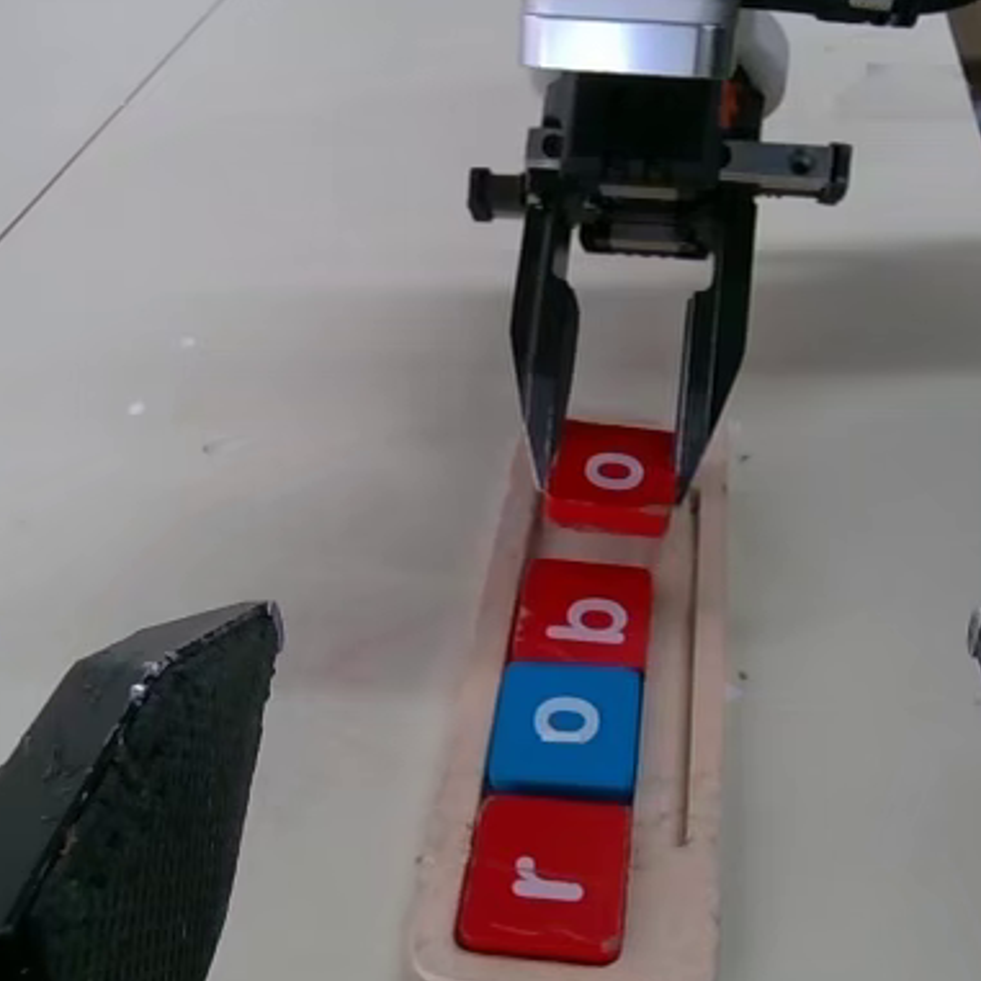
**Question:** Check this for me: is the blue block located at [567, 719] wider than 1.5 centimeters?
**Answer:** Yes.

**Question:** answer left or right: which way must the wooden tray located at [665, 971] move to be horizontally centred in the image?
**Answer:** Left.

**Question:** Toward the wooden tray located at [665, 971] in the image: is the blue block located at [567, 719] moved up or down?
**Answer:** Down.

